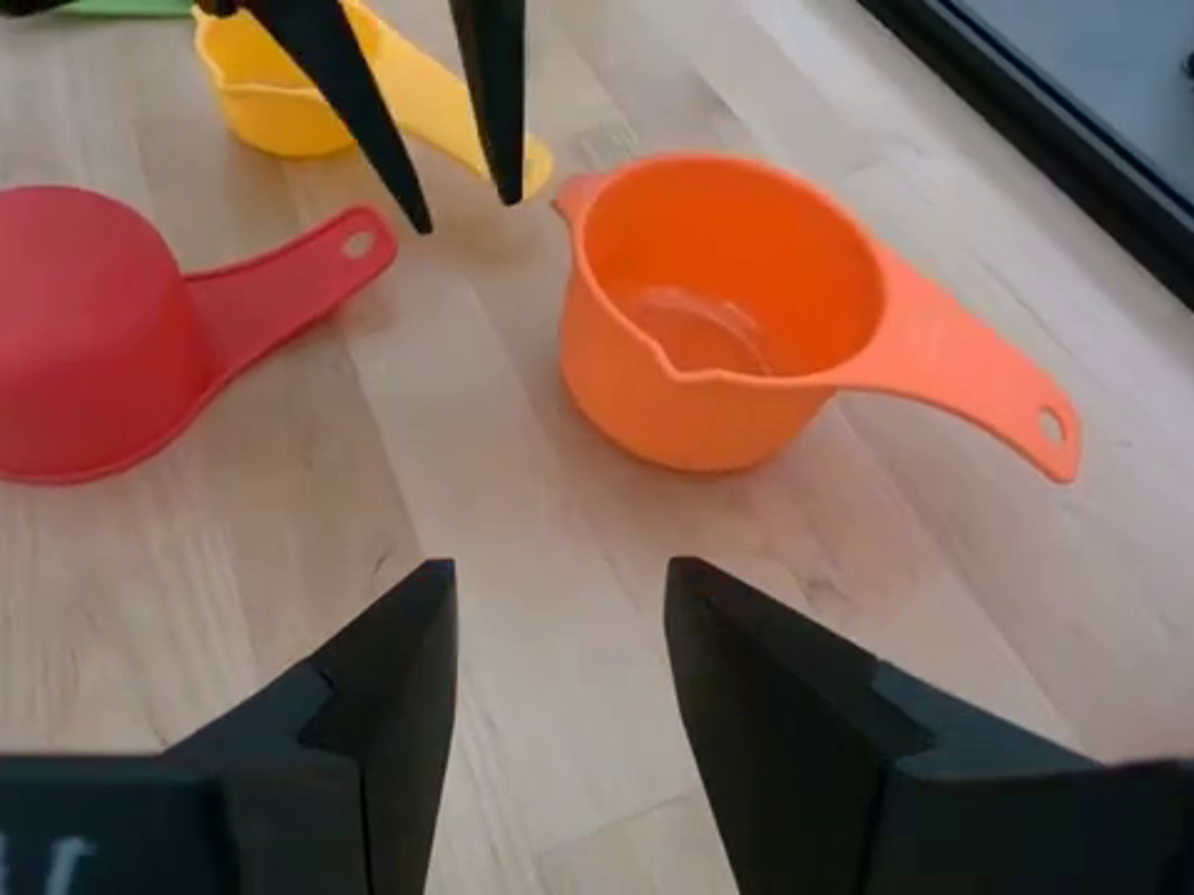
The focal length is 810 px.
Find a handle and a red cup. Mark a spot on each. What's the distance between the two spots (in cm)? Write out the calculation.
Handle: pixel (939, 361), depth ≈ 20.0 cm
Red cup: pixel (70, 346), depth ≈ 19.0 cm
Gap in the image plane ≈ 21.2 cm
Depth gap = 20.0 - 19.0 = 1.0 cm
Distance = sqrt(gap in the image plane^2 + depth gap^2) = sqrt(21.2^2 + 1.0^2) = 21.2 cm
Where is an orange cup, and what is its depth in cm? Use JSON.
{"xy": [745, 309], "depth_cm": 25.6}
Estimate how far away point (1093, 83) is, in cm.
196.4
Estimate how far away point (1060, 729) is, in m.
0.201
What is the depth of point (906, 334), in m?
0.201
